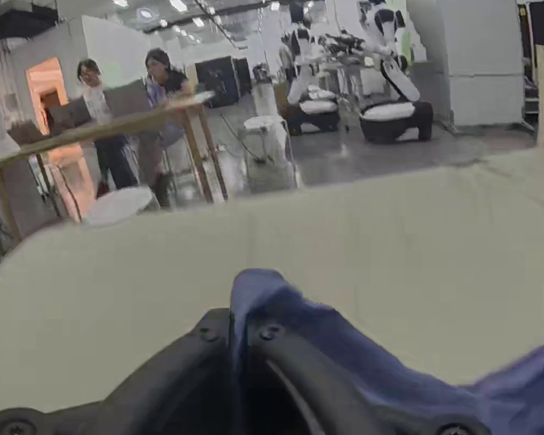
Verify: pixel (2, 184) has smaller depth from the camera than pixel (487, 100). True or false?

true

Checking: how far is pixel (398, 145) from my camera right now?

2.67 m

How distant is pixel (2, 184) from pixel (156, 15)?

7.61 m

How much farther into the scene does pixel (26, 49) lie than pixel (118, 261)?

4.15 m

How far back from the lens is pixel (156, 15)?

6.81 m

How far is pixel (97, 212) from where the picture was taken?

1.06 m

